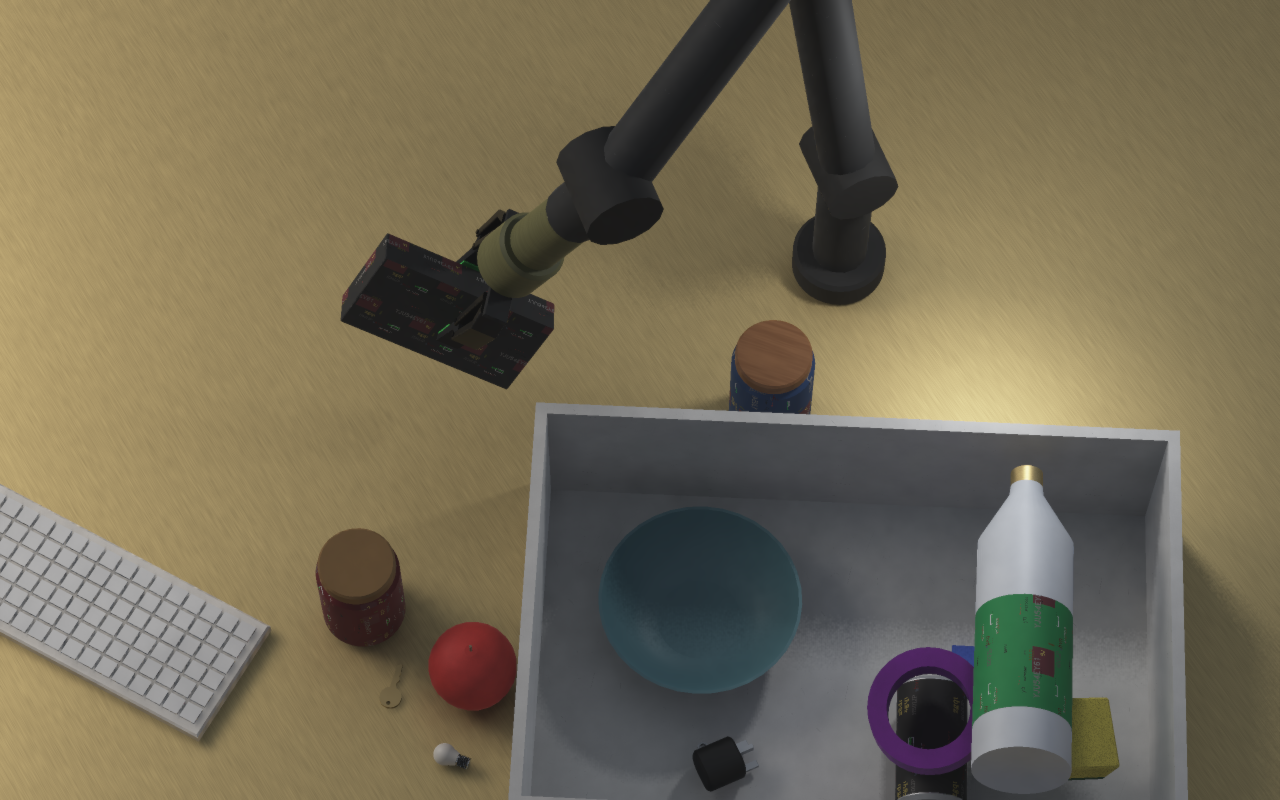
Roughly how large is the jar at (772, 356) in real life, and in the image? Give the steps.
True size: about 8.8 cm
Edges: (770, 412), (774, 320)
Size in the image = sqrt((774 - 770)^2 + (412 - 320)^2) = 92 px
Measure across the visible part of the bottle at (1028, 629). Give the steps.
True size: about 8.6 cm
Edges: (975, 628), (1072, 630)
Size in the image = sqrt((1072 - 975)^2 + (630 - 628)^2) = 97 px
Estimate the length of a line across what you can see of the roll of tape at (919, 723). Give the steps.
True size: about 11.4 cm
Edges: (918, 773), (921, 648)
Size in the image = sqrt((921 - 918)^2 + (773 - 648)^2) = 125 px
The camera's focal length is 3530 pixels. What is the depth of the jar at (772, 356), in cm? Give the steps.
Distance = focal length * true size / size in the image = 3530 * 8.8 / 92 = 337.7 cm
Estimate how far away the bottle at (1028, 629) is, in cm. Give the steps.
Distance = focal length * true size / size in the image = 3530 * 8.6 / 97 = 313.0 cm
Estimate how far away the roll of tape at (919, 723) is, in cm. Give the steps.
Distance = focal length * true size / size in the image = 3530 * 11.4 / 125 = 321.9 cm
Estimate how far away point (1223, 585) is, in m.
3.40
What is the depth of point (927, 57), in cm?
366.5
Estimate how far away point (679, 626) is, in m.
3.37
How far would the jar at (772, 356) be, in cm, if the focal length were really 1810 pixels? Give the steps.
Distance = focal length * true size / size in the image = 1810 * 8.8 / 92 = 173.1 cm
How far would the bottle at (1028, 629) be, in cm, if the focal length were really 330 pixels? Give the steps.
Distance = focal length * true size / size in the image = 330 * 8.6 / 97 = 29.3 cm
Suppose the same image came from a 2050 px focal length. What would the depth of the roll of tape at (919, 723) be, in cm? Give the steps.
Distance = focal length * true size / size in the image = 2050 * 11.4 / 125 = 187.0 cm
